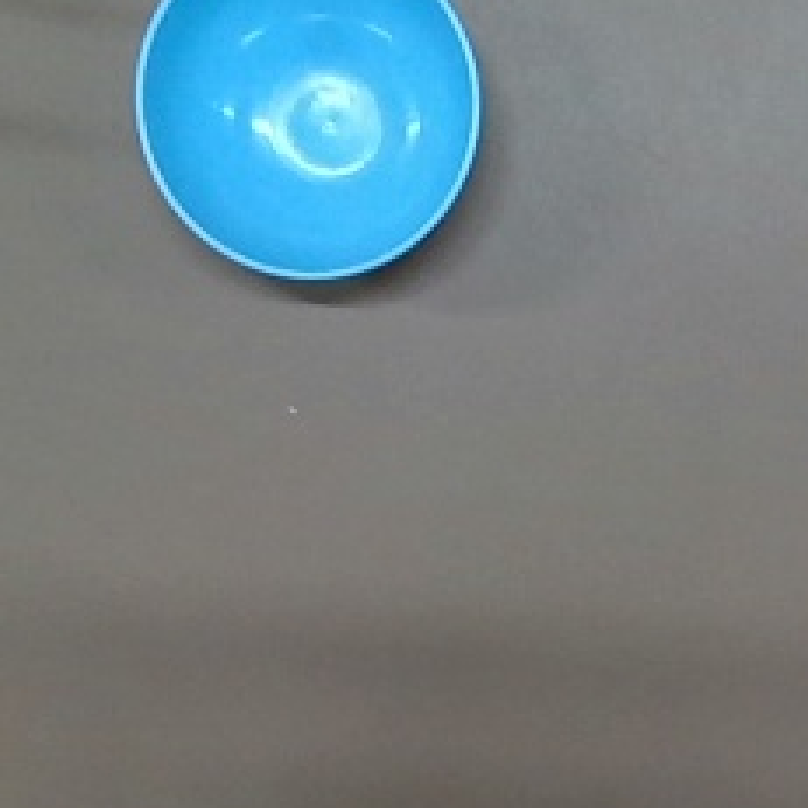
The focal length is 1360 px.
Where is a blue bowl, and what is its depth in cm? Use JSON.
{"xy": [306, 61], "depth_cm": 55.8}
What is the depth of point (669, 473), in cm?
60.2
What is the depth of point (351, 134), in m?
0.567
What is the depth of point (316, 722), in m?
0.619
